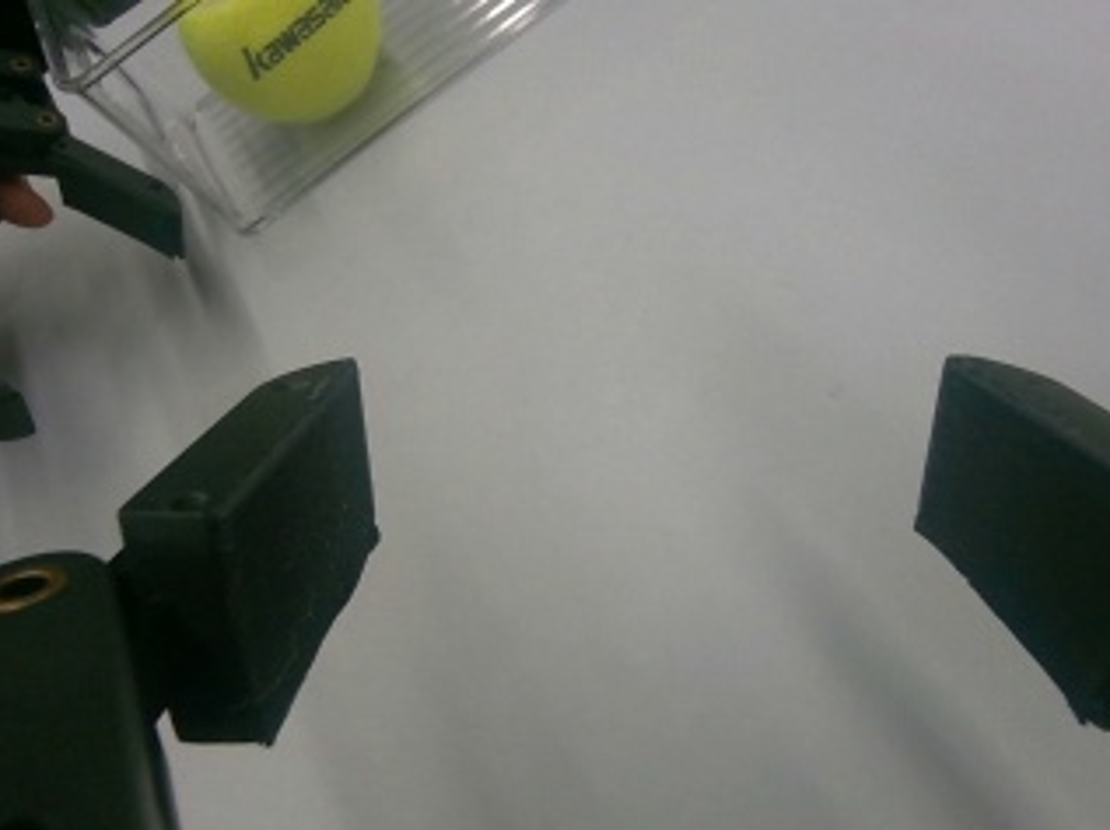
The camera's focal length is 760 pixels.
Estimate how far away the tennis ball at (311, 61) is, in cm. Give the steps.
Physical size ≈ 5.8 cm
Endpoints: (194, 61), (376, 61)
Apparent size = 376 - 194 = 182 px
Distance = focal length · physical size / apparent size = 760 · 5.8 / 182 = 24.2 cm
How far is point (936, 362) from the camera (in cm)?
17.6
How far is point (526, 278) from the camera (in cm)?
22.8
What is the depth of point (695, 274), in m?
0.208
